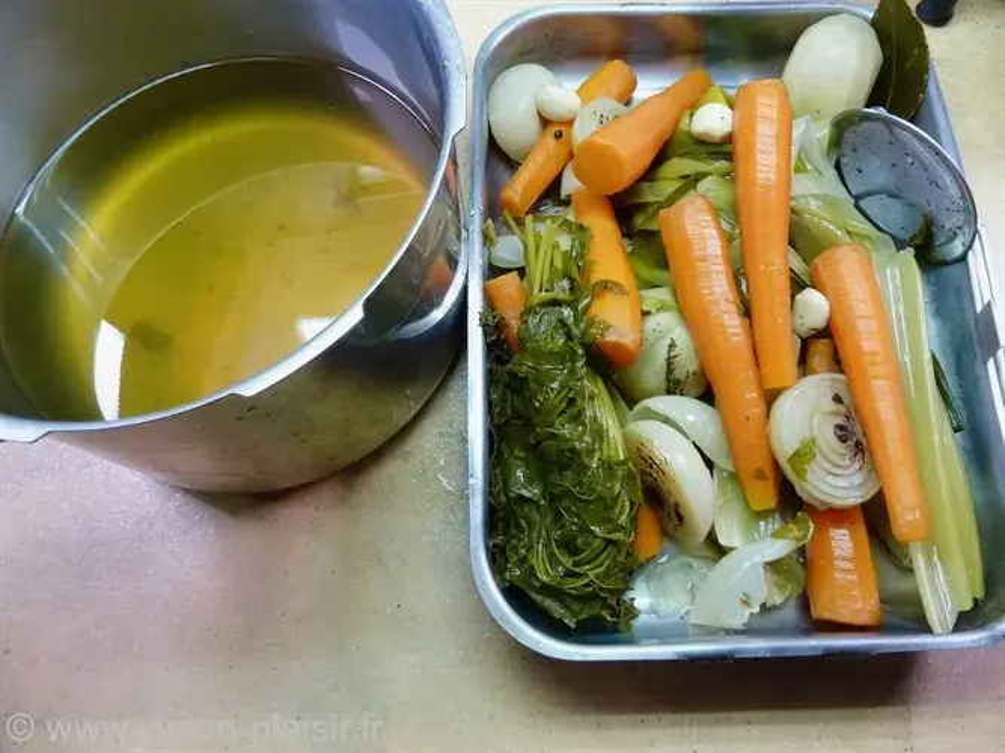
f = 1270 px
[request] Quick sanity check: the celery stalk seen at (930,442) more than 100 centimetres out from the camera? Return JSON.
[reply] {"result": false}
[request] What's the camera depth reading for the white onion seen at (821,443)? (Unit: cm) Return JSON.
[reply] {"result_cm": 62.0}
[request] How far off is the metal ladle seen at (904,184) from whoever took this picture? (Unit: cm) Return JSON.
[reply] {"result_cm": 69.6}
[request] For the log: distance between the boiled carrot seen at (722,339) and the celery stalk seen at (930,442)? (Unit: cm) Return JSON.
[reply] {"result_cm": 11.6}
[request] How much distance separates the camera from point (528,354)? (Unit: cm) Return JSON.
[reply] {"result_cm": 63.8}
[request] Guess how far the boiled carrot seen at (722,339) is from the lens. (Unit: cm) Return JSON.
[reply] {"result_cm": 64.3}
